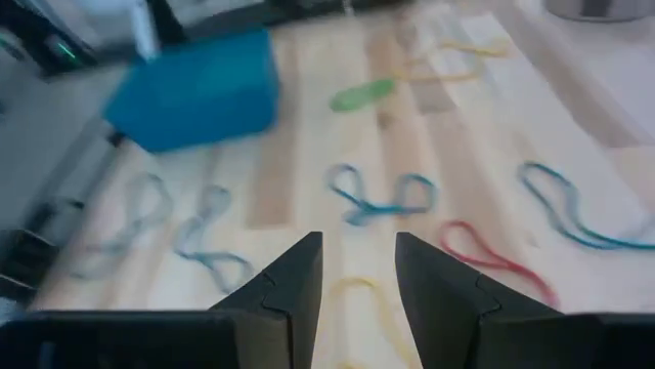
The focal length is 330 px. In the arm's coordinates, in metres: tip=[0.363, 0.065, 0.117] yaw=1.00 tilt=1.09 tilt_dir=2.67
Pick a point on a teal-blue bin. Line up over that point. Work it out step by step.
Teal-blue bin: at (197, 97)
Going straight down, the gripper lands at: (386, 356)
Gap right in the image ≈ -0.162 m
Gap up in the image ≈ 0.231 m
Image right, in the arm's axes = (cos(yaw), sin(yaw)) = (cos(1.00), sin(1.00)) = (0.540, 0.841)
Image up, in the arm's axes = (-sin(yaw), cos(yaw)) = (-0.841, 0.540)
Move = gap right × image right + gap up × image up = -0.162 × (0.540, 0.841) + 0.231 × (-0.841, 0.540) = (-0.282, -0.012) m
New position = tip + move = (0.363, 0.065) + (-0.282, -0.012) = (0.081, 0.053) m
Length of the move = √((-0.282)² + (-0.012)²) = 0.282 m
Lined up already (within 0.02 m)? 0.282 ≥ 0.02, so no
